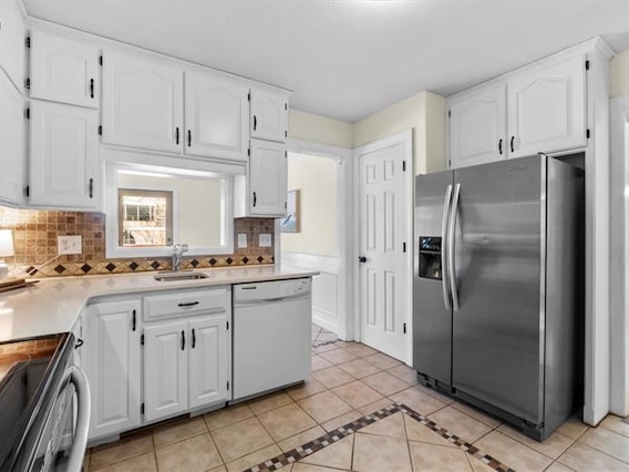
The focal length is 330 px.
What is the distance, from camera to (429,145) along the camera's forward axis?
9.24 feet

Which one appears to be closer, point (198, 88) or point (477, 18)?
point (477, 18)

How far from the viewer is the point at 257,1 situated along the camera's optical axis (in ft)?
5.64

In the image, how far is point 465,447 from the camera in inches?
74.0

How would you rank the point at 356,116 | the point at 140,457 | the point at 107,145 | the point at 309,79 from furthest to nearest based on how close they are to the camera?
the point at 356,116, the point at 309,79, the point at 107,145, the point at 140,457

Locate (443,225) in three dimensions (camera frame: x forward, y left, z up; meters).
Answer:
(2.29, -0.88, 0.07)

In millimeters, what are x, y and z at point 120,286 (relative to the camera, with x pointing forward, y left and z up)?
(1831, 1112, -287)

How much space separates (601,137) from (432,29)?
1.29 metres

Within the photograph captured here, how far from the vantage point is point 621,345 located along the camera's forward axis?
2.19 metres

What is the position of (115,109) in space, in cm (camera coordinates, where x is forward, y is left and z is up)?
(206, 128, 82)

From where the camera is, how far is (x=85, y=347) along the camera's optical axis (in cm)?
166

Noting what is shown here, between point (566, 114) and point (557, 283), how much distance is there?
1.12 m

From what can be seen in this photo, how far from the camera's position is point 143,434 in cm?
192

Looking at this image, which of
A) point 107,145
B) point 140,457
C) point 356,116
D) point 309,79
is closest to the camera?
point 140,457

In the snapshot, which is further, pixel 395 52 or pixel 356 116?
pixel 356 116

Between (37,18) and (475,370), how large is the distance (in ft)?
11.2

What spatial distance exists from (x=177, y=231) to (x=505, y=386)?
8.29ft

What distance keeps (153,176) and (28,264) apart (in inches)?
38.8

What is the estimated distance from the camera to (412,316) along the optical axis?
280 cm

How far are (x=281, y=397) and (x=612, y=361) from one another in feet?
7.33

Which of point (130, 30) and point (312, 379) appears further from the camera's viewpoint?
point (312, 379)

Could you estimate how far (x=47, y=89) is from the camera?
186cm

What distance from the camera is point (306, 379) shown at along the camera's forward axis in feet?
8.39
